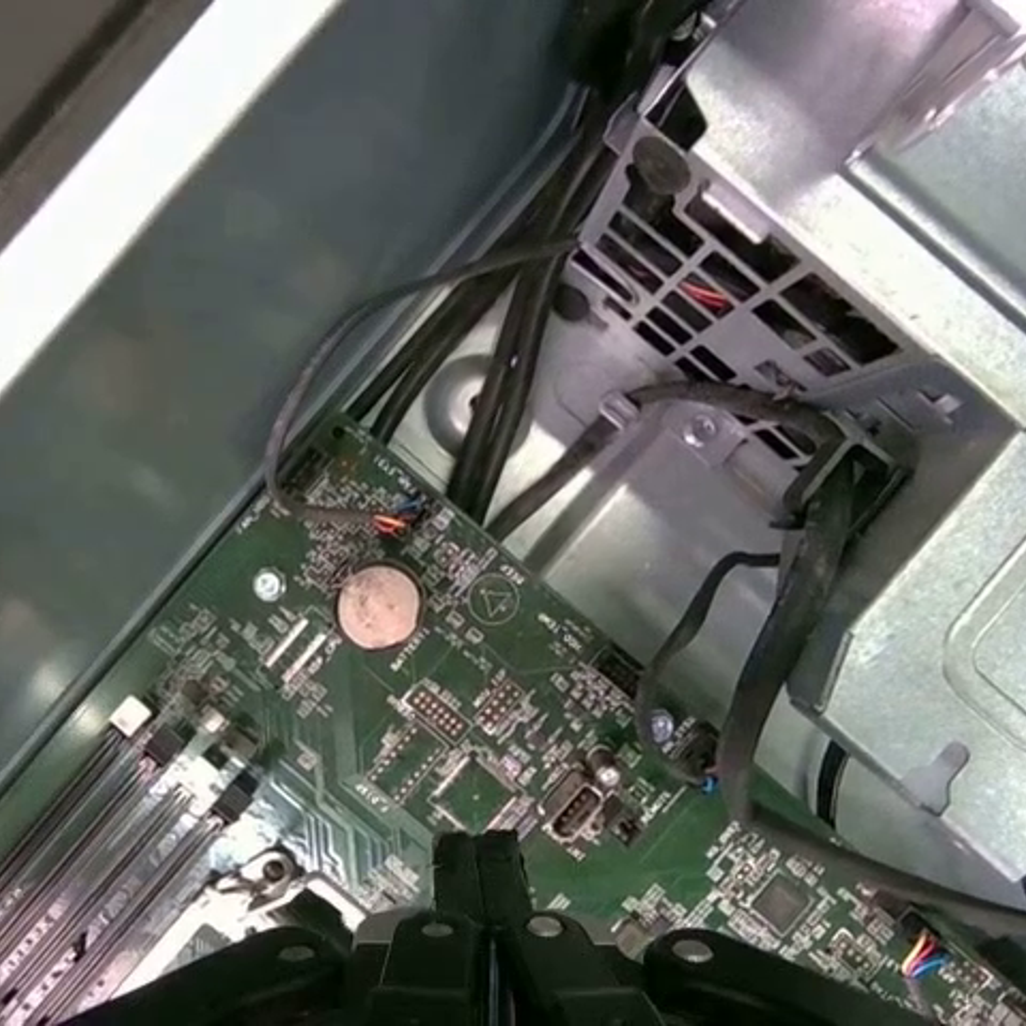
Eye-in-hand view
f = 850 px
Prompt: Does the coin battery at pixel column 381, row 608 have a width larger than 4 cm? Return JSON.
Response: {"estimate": false}

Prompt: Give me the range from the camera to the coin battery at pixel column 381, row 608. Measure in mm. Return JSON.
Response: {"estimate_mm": 202}

